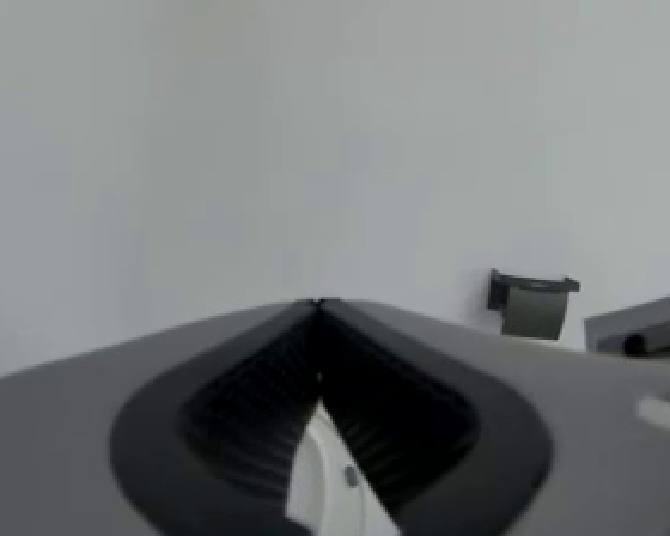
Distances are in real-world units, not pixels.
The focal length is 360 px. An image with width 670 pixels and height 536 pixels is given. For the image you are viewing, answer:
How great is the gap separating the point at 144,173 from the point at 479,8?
3.610 feet

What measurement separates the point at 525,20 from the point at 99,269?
1376 millimetres

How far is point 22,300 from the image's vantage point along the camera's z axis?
0.753 meters

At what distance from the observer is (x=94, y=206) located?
87.7cm

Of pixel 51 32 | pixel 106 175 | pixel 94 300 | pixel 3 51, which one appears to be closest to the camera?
pixel 3 51

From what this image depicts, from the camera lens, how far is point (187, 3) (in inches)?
35.22

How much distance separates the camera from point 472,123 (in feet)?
2.615

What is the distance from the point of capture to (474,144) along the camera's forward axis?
0.803 meters

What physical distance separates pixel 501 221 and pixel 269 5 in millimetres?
893

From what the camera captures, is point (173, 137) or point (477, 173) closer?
point (477, 173)

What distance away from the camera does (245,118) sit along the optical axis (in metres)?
0.921

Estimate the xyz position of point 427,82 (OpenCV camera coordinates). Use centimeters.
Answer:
(24.2, -44.5, 80.5)

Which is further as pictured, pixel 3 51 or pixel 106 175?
pixel 106 175

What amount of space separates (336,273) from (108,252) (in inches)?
26.34

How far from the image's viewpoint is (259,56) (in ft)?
2.922

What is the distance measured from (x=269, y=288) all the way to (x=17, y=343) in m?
0.669

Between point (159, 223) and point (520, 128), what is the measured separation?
1.026 m

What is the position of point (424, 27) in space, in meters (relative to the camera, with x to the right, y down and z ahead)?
(0.253, -0.604, 0.784)

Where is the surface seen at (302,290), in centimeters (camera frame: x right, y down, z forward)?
(-8.0, 5.8, 93.8)

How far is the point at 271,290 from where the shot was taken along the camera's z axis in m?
0.958

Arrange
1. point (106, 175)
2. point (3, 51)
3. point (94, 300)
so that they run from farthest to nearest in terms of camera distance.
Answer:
1. point (94, 300)
2. point (106, 175)
3. point (3, 51)

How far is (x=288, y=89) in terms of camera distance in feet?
2.903

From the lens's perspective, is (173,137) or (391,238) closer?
(391,238)
